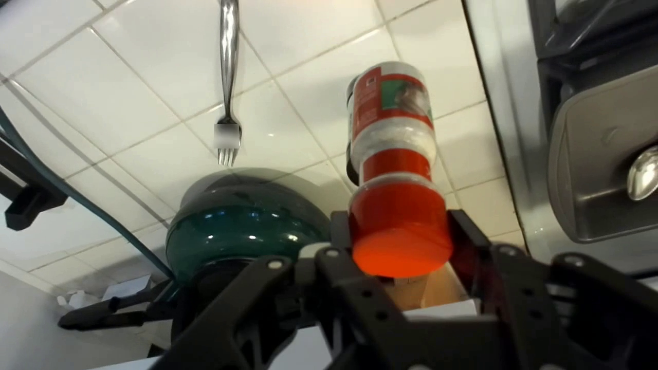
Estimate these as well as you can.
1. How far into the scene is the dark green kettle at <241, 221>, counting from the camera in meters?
0.397 meters
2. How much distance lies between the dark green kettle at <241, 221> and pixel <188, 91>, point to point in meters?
0.139 meters
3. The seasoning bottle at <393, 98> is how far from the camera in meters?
0.193 meters
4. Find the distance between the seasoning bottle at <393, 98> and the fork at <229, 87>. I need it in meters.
0.203 meters
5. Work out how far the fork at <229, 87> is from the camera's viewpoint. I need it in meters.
0.345 meters
